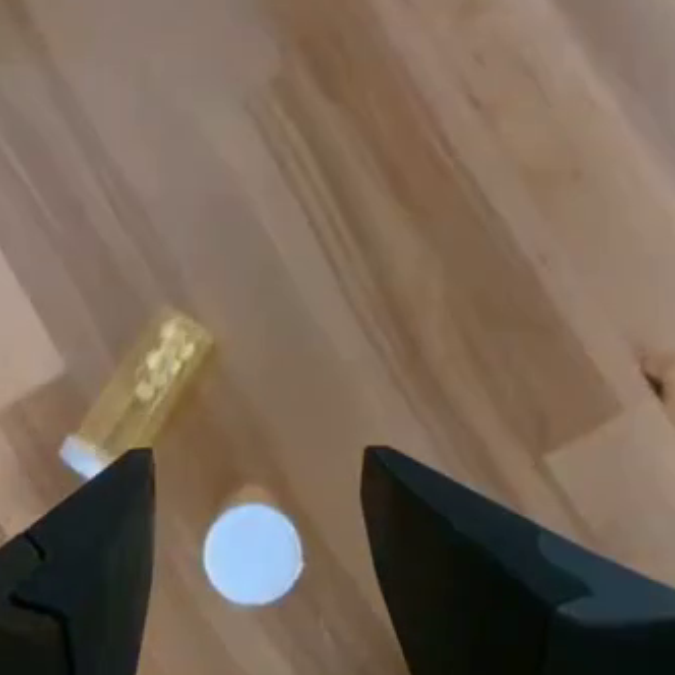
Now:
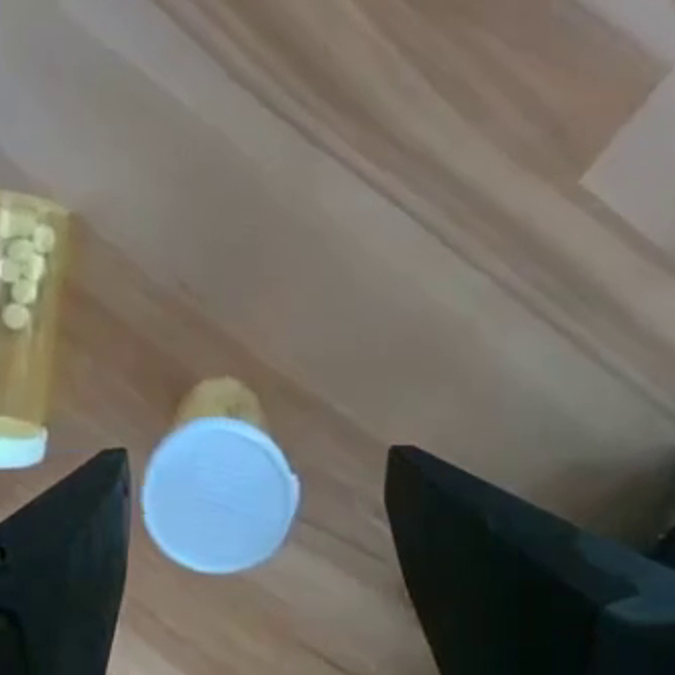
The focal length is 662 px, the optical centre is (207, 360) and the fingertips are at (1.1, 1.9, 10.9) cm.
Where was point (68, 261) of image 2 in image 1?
[195, 371]
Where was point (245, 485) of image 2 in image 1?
[270, 547]
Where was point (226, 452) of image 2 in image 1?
[263, 524]
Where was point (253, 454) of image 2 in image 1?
[279, 528]
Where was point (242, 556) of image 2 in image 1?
[257, 592]
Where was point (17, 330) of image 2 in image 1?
[143, 401]
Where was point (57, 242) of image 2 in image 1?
[194, 357]
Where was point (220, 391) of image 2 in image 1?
[260, 494]
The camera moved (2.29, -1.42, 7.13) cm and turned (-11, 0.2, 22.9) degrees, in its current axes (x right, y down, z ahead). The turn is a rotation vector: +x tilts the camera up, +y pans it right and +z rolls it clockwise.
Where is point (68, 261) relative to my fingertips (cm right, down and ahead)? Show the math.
Same point in image 1: (195, 371)
Lens distortion: small
Without the rotation = (195, 371) rotated by (11, -0.2, -22.9) degrees = (172, 250)
Parallax in x = 172 - 68 = 104 px
Pixels from centre = 172 - 207 = -35 px
Depth = (focal length · move right - pixels from centre · move ahead) / parallax = (662 · 2.29 - (-35) · 7.13) / 104 = (1515.98 - (-249.55)) / 104 = 1765.53 / 104 = 17.0 cm
Right of the camera = (x - centre x) · depth / focal length = (68 - 207) · 17.0 / 662 = -3.6 cm
Down from the camera = (y - centre y) · depth / focal length = (261 - 360) · 17.0 / 662 = -2.5 cm
Offset = (right, down, depth) - fingertips = (-3.6, -2.5, 17.0) - (1.1, 1.9, 10.9) = (-4.7, -4.4, 6.1) cm
Between the fingers? no
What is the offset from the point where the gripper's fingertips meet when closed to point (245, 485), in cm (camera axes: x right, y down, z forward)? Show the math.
Same point in image 1: (270, 547)
Lens distortion: small
Without the rotation = (270, 547) rotated by (11, -0.2, -22.9) degrees = (307, 381)
Parallax in y = 381 - 485 = -104 px
Pixels from centre = 381 - 360 = 21 px
Depth = (focal length · move down - pixels from centre · move ahead) / parallax = (662 · (-1.42) - 21 · 7.13) / (-104) = (-940.04 - 149.73) / (-104) = -1089.77 / (-104) = 10.5 cm
Right of the camera = (x - centre x) · depth / focal length = (245 - 207) · 10.5 / 662 = 0.6 cm
Down from the camera = (y - centre y) · depth / focal length = (485 - 360) · 10.5 / 662 = 2.0 cm
Offset = (right, down, depth) - fingertips = (0.6, 2.0, 10.5) - (1.1, 1.9, 10.9) = (-0.5, 0.1, -0.4) cm
Between the fingers? yes
